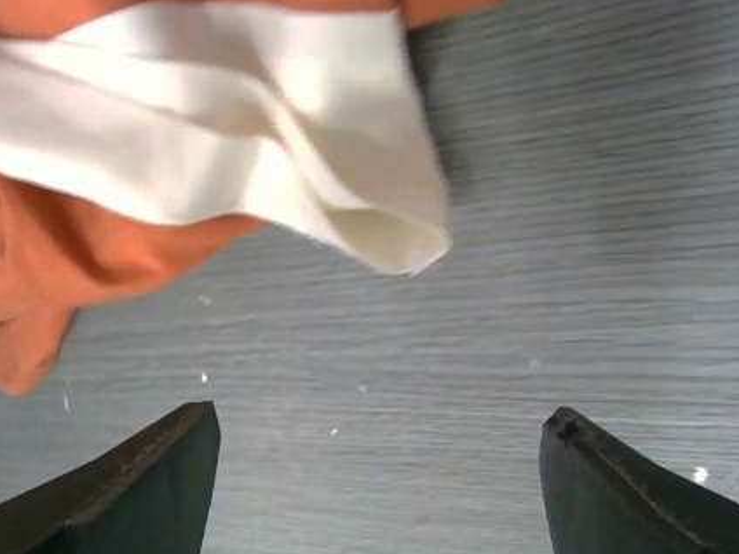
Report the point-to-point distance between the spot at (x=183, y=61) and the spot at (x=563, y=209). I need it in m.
Estimated: 0.091 m.
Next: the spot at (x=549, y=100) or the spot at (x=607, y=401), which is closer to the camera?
the spot at (x=549, y=100)
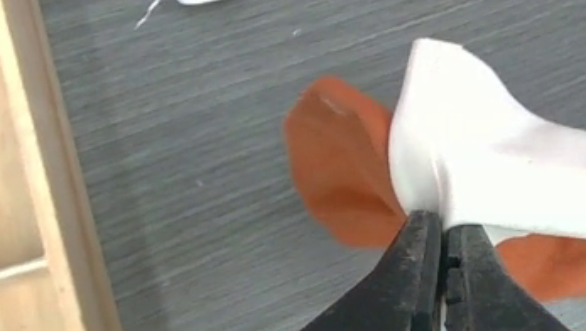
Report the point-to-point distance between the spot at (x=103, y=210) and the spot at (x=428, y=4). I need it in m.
Estimated: 0.164 m.
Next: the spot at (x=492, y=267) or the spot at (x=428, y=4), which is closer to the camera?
the spot at (x=492, y=267)
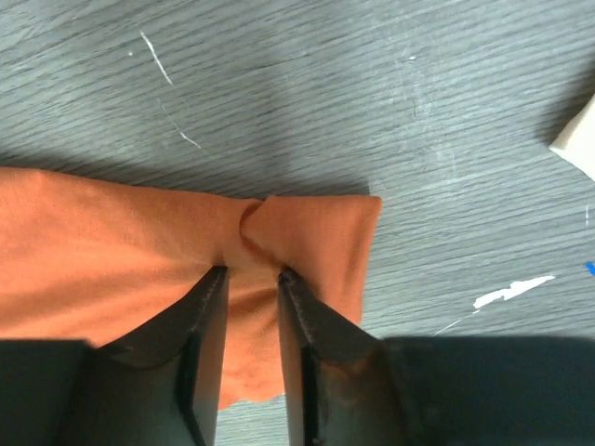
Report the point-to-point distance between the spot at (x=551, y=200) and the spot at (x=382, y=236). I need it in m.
Estimated: 0.056 m.
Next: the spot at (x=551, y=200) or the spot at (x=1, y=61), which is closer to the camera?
the spot at (x=1, y=61)
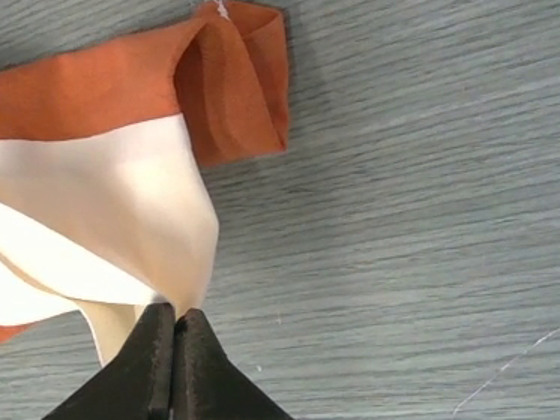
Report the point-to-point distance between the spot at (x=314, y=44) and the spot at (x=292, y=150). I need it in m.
Estimated: 0.028 m.
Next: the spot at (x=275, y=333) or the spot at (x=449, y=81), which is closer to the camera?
the spot at (x=449, y=81)
